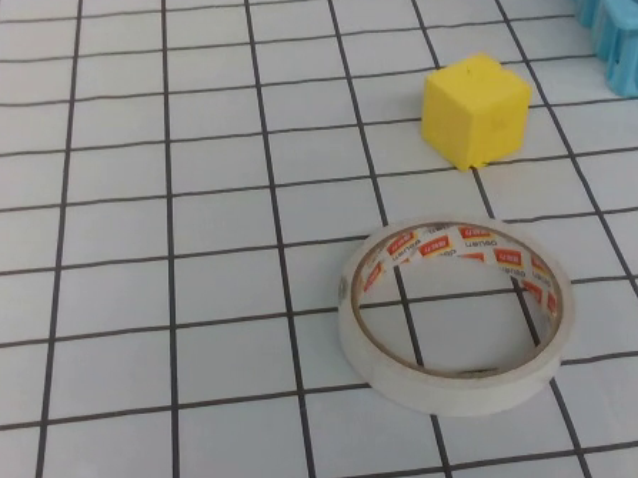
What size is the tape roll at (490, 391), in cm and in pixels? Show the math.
Real size ≈ 9.4 cm
Edges: (338, 316), (573, 316)
Size in the image = 573 - 338 = 235 px
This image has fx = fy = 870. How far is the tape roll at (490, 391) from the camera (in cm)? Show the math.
Depth = focal length × real size / size in the image = 870 × 9.4 / 235 = 34.8 cm
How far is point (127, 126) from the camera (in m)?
0.465
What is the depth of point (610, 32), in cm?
46.9
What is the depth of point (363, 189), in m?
0.429
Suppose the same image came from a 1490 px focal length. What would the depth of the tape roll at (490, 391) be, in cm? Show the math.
Depth = focal length × real size / size in the image = 1490 × 9.4 / 235 = 59.6 cm
